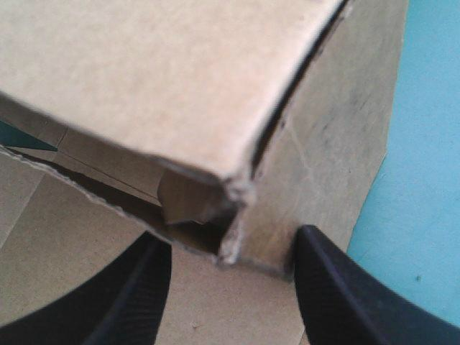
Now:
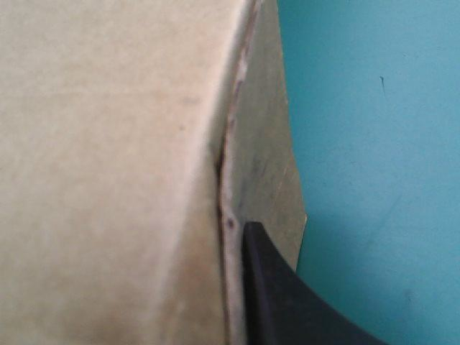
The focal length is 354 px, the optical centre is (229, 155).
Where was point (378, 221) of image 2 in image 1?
[456, 192]
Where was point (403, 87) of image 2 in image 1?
out of view
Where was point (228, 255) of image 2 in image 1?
moved
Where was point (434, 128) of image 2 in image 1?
out of view
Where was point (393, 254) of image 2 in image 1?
out of view
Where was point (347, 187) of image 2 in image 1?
[434, 156]
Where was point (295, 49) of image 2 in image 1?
[413, 15]
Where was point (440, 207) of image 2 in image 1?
out of view
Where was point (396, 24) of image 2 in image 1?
out of view
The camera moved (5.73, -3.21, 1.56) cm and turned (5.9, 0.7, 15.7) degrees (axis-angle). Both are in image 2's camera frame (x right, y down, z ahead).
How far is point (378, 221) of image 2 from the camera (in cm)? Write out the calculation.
In image 1: (456, 192)
Lens distortion: small
Corrected for the turn = (456, 192) rotated by (-5.9, -0.7, -15.7) degrees = (458, 166)
Shift in x = 458 - 378 = 80 px
Pixels from centre = 458 - 229 = 229 px
Depth = (focal length · move right - pixels from centre · move ahead) / shift = (354 · 5.73 - 229 · 1.56) / 80 = (2028.42 - 357.24) / 80 = 1671.18 / 80 = 20.9 cm
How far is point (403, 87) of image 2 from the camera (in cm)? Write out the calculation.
In image 1: out of view, so can't triangulate
Estimated depth ≈ 23.3 cm
